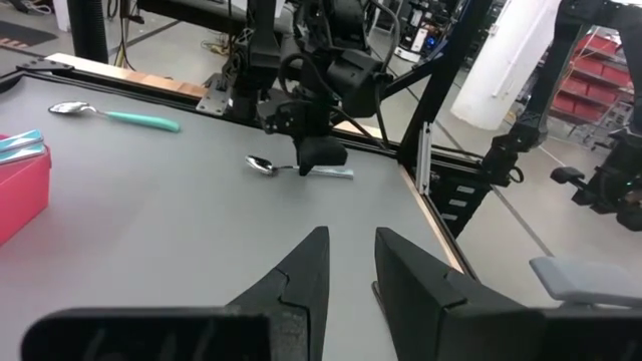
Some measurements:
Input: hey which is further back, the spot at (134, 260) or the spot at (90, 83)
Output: The spot at (90, 83)
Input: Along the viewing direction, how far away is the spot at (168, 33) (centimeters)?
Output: About 372.5 cm
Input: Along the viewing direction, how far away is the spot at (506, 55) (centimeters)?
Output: About 363.3 cm
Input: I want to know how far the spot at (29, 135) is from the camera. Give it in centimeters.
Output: About 33.1 cm
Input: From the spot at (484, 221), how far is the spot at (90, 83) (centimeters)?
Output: About 244.1 cm
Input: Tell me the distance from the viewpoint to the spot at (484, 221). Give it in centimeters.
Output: About 237.4 cm
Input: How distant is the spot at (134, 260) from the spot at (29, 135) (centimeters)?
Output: About 16.8 cm
